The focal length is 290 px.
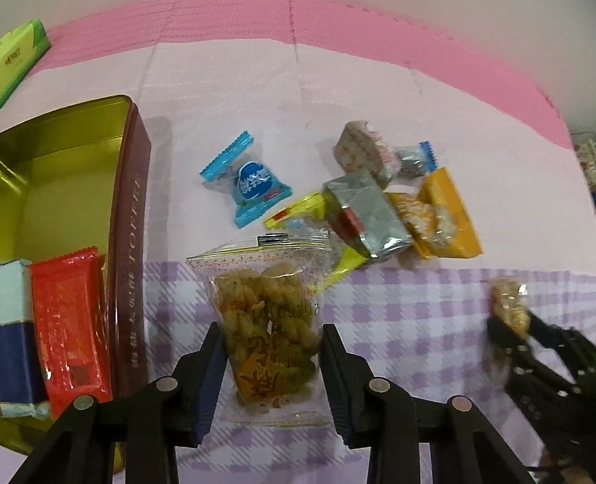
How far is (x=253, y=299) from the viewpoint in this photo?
0.343 feet

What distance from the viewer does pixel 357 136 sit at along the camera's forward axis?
194 millimetres

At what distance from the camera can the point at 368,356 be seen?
7.16 inches

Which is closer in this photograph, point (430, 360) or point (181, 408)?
point (181, 408)

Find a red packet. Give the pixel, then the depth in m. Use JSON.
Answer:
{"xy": [69, 327], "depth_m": 0.135}

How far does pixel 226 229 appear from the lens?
189 mm

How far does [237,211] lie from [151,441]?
15.6 cm

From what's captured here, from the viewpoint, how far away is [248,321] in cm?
10.2

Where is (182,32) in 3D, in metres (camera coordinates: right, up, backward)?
(-0.127, 0.250, -0.248)

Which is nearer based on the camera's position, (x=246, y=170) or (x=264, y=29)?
(x=246, y=170)

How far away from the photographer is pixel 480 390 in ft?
0.621

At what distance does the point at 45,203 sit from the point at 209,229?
0.151m

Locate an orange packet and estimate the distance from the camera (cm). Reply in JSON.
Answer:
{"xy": [442, 216], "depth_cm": 18.2}

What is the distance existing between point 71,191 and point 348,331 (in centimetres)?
24.0

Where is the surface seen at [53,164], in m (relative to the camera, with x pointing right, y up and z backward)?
(-0.213, 0.074, -0.176)

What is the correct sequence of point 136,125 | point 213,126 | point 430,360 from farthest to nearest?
point 213,126 → point 430,360 → point 136,125

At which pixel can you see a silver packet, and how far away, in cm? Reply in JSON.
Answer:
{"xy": [368, 212], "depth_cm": 18.5}

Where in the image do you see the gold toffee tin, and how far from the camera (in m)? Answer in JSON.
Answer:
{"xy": [39, 165], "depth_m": 0.173}

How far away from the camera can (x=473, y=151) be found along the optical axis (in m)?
0.266

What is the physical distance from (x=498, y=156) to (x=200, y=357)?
0.368 m

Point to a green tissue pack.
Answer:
(4, 66)

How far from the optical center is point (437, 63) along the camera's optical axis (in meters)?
0.310

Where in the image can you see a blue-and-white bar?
(11, 332)
